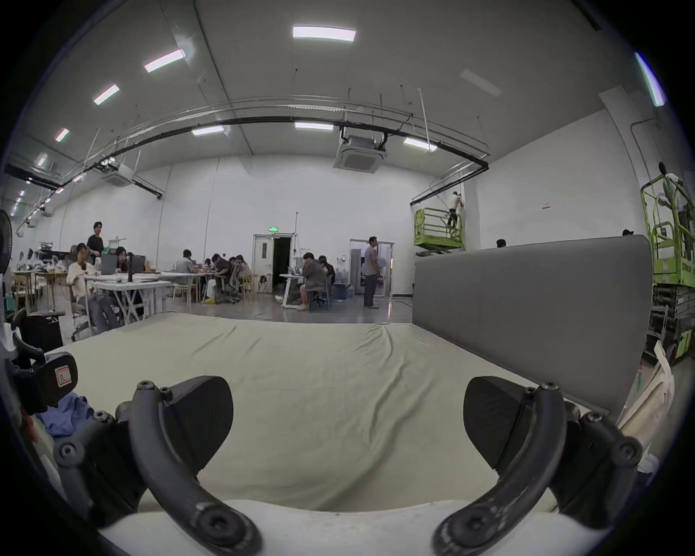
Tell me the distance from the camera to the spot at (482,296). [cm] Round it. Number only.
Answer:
82
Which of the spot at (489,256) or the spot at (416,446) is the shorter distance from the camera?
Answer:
spot at (416,446)
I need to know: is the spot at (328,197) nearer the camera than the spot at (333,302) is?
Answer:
No
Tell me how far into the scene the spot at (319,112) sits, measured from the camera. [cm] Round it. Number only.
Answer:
442
